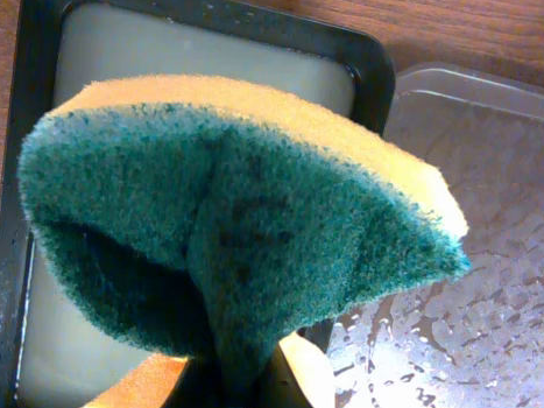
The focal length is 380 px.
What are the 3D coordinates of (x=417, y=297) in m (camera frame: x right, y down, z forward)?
(0.102, 0.066, 0.274)

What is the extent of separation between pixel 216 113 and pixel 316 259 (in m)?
0.03

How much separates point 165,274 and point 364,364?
0.792 feet

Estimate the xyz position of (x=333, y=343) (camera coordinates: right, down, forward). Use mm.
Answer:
(43, 97, 267)

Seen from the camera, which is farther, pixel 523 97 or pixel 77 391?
pixel 523 97

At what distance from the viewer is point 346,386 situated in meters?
0.28

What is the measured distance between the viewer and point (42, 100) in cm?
19.9

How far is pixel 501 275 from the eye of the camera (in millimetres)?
285

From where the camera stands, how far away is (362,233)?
0.06 metres

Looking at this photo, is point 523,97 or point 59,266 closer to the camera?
point 59,266

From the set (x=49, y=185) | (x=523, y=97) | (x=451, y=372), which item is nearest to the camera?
(x=49, y=185)

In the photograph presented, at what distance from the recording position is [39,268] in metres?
0.22

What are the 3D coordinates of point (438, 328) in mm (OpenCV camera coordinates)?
(120, 90, 282)

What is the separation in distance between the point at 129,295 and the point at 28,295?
0.639 feet

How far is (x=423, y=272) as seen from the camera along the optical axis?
0.07 metres

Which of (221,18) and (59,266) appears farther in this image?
(221,18)

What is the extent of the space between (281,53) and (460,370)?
26.1 centimetres

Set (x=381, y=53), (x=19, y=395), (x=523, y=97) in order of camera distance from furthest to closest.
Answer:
(x=523, y=97), (x=19, y=395), (x=381, y=53)

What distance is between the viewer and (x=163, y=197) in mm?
62

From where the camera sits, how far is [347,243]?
0.212ft

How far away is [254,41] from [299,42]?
0.088 ft

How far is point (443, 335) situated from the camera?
0.28 meters

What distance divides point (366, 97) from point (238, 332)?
0.631 ft
